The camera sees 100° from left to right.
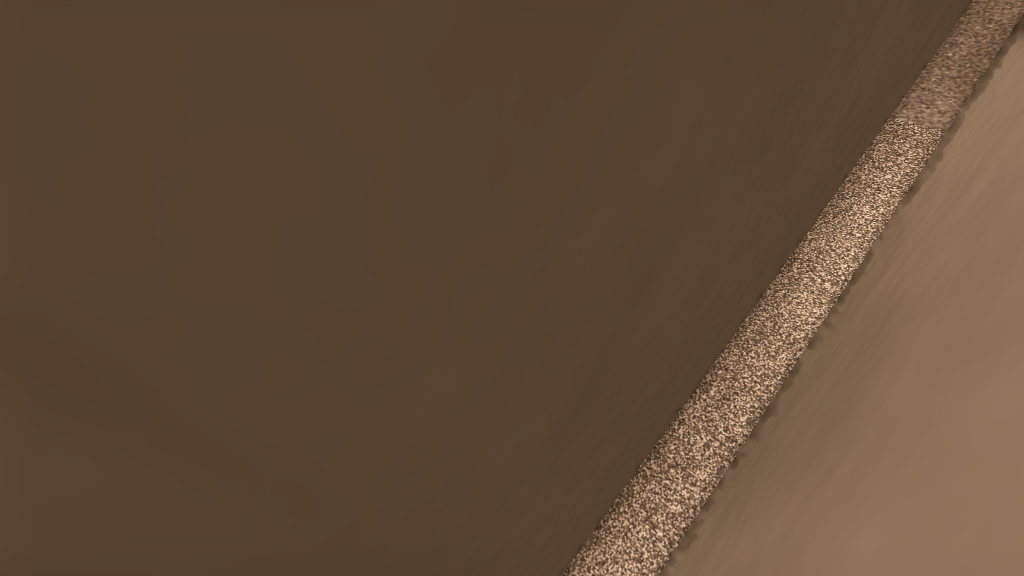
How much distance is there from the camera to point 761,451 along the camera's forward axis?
814 mm

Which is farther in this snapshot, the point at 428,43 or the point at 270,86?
the point at 428,43

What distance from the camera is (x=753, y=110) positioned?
40.3cm

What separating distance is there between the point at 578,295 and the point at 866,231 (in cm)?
182.2

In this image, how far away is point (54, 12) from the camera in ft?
0.25

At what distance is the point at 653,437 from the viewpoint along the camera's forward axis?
1.23 meters

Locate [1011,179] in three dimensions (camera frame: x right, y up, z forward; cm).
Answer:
(44.4, 9.6, 38.3)

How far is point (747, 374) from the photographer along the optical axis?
4.718ft

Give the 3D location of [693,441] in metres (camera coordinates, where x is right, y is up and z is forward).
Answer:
(0.577, -0.488, 1.371)

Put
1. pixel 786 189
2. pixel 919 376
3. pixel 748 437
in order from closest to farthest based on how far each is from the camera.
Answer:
pixel 919 376 < pixel 786 189 < pixel 748 437

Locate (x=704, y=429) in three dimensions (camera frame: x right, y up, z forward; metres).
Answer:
(0.617, -0.454, 1.381)

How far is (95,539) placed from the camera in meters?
0.13

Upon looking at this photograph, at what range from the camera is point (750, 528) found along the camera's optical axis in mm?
479

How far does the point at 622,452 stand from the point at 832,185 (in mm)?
1211

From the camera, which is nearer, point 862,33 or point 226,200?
point 226,200

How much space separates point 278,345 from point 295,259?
0.03m

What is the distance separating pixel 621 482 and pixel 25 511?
4.150 feet

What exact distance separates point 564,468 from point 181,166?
1.840 ft

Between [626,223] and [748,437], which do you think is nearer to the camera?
[626,223]

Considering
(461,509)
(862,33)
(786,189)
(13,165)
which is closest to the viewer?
(13,165)

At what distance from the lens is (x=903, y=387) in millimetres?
303

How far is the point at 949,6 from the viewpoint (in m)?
1.33

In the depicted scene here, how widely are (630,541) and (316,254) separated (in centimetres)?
142.3
